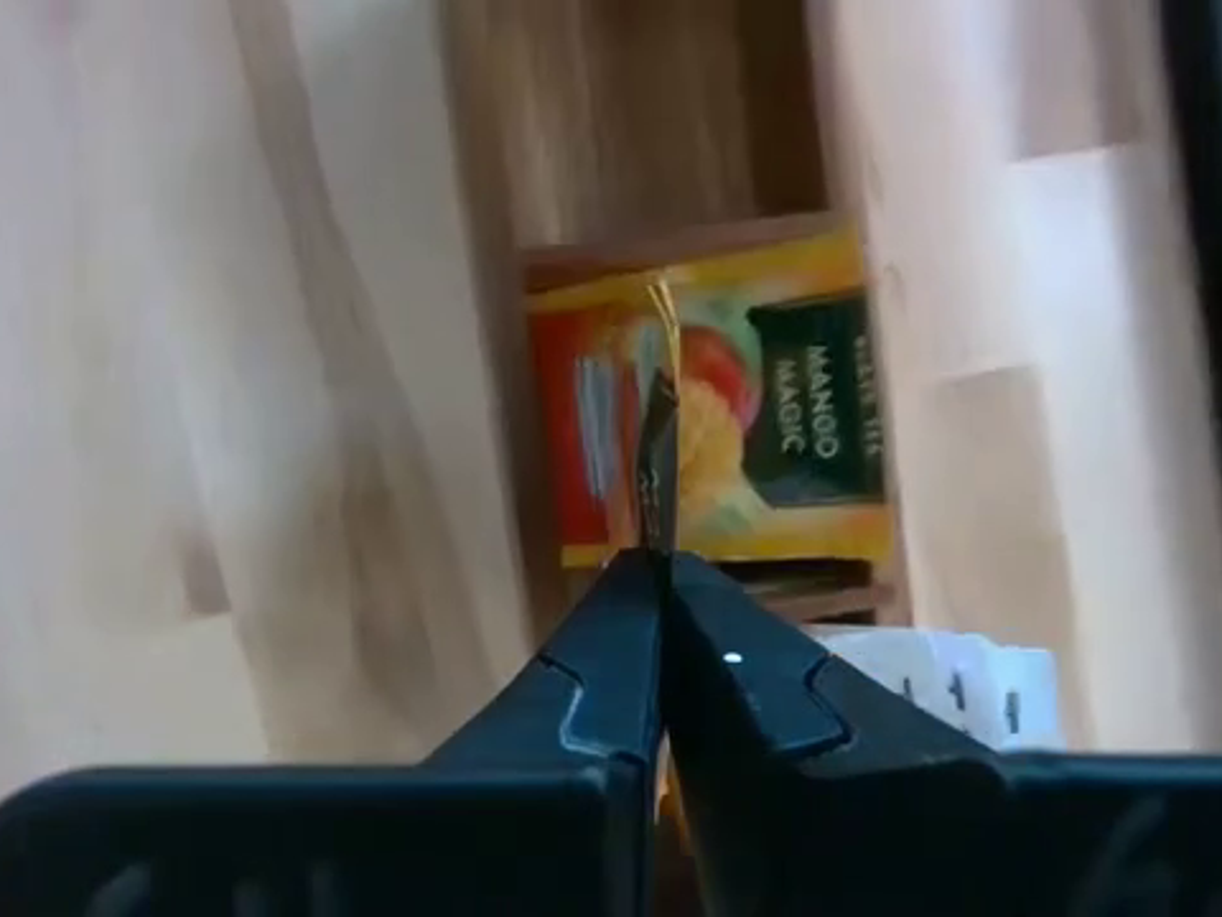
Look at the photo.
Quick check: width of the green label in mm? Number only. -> 23
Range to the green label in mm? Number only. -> 171
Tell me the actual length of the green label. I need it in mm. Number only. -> 42
